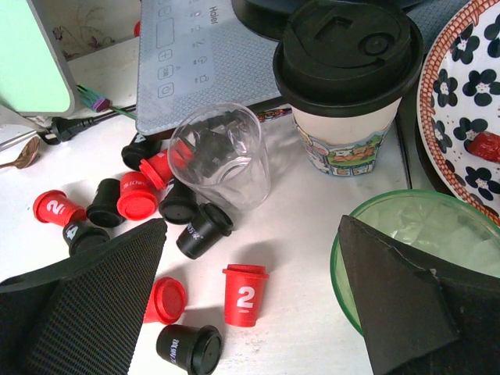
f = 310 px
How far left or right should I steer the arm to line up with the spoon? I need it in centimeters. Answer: Left: 26.8 centimeters.
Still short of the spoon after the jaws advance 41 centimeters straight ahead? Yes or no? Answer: No.
